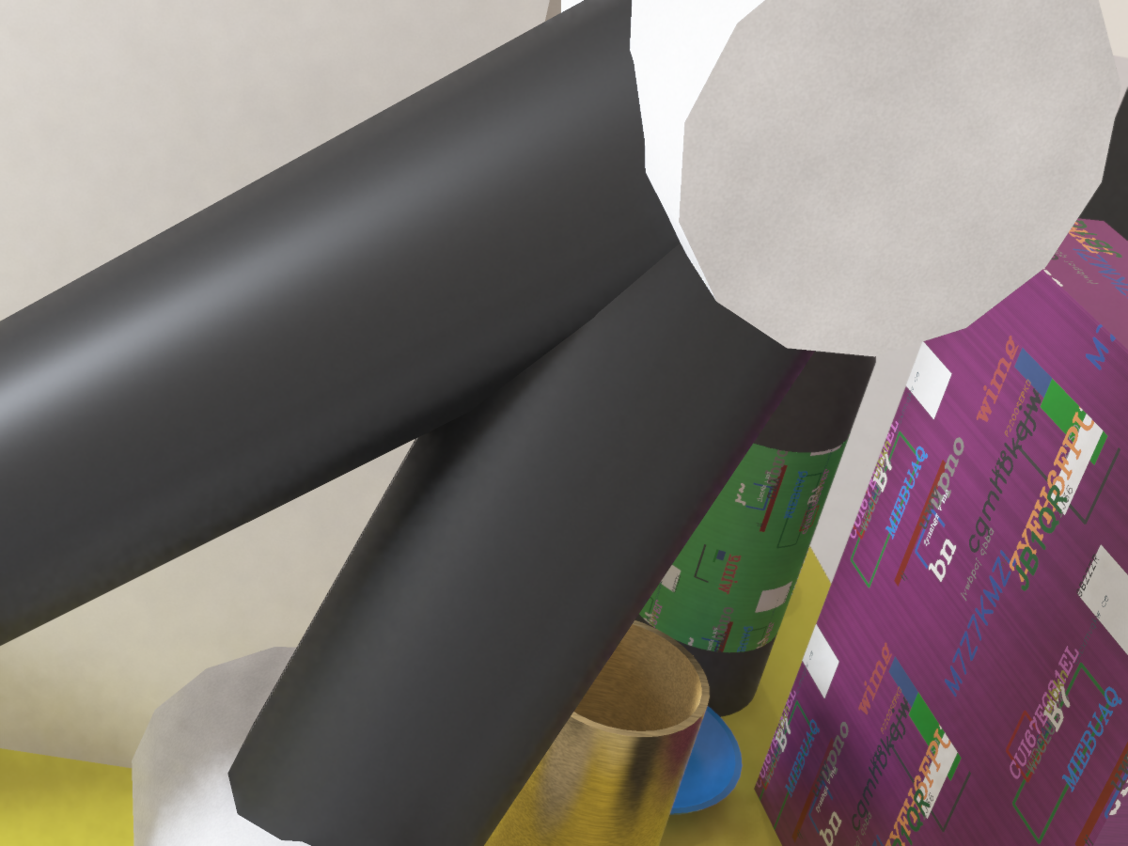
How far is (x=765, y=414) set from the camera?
408mm

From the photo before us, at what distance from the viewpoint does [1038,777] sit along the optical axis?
1.807 feet

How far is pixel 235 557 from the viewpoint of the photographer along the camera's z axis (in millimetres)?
620

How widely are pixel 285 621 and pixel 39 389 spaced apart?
0.256 meters

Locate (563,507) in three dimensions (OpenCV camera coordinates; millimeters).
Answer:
(0, 20, 397)

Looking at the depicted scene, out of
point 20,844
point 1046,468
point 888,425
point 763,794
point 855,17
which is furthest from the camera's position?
point 888,425

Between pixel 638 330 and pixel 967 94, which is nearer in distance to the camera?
pixel 967 94

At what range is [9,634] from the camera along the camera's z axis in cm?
43.0

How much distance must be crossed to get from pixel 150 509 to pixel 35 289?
0.630 ft

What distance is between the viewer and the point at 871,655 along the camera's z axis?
65.4cm

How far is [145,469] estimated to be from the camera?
0.393 meters

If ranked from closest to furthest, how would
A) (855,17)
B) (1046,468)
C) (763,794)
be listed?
(855,17) → (1046,468) → (763,794)

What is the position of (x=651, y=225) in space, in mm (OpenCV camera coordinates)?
(19, -44, 366)

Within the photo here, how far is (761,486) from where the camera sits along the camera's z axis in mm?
714

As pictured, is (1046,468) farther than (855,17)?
Yes

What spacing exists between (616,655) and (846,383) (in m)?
0.152

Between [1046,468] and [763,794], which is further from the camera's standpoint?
[763,794]

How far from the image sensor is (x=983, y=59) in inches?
13.29

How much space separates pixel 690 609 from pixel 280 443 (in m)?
0.387

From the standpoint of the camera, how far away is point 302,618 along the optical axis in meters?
0.635

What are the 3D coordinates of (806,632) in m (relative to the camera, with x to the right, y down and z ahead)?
(0.126, 0.108, 0.860)

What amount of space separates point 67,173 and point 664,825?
32.2 cm

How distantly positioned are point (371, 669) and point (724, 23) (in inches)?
7.56
